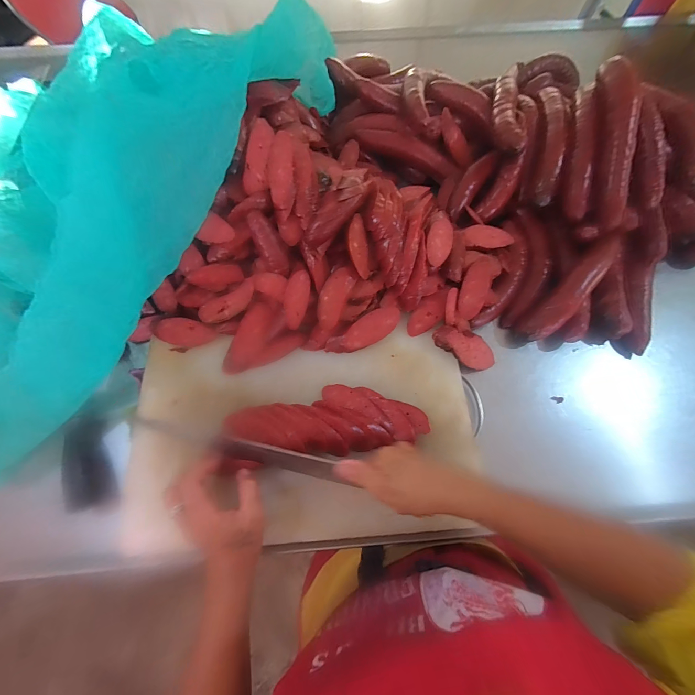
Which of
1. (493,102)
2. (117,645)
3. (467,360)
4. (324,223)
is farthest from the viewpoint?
(117,645)

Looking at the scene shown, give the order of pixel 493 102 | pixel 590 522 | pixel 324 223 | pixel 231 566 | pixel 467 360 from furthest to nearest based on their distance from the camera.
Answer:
pixel 493 102 → pixel 467 360 → pixel 324 223 → pixel 231 566 → pixel 590 522

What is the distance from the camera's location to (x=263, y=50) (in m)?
0.410

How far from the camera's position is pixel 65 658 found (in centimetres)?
94.2

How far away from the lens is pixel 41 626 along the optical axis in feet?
3.174

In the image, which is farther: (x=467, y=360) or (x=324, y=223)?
(x=467, y=360)

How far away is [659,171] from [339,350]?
0.524m

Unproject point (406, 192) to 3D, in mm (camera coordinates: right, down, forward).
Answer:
(92, -241, 492)

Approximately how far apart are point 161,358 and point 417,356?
36.8 centimetres

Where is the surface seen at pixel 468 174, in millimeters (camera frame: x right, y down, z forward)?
(201, -288, 527)

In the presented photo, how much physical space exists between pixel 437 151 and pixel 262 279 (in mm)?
400

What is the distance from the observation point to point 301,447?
37.3cm

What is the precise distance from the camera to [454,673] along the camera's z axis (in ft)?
0.641

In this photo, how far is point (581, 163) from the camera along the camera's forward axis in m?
0.470

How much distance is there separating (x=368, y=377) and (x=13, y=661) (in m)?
1.468

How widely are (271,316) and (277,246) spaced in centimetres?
9.7

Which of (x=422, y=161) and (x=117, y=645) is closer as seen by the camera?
(x=422, y=161)

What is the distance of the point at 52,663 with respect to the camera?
943mm

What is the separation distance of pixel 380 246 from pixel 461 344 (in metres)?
0.177

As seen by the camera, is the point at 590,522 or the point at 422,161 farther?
the point at 422,161

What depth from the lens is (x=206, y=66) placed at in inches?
15.07

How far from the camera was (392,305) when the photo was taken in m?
0.460

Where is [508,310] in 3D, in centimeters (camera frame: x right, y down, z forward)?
(25.2, -5.9, 49.8)
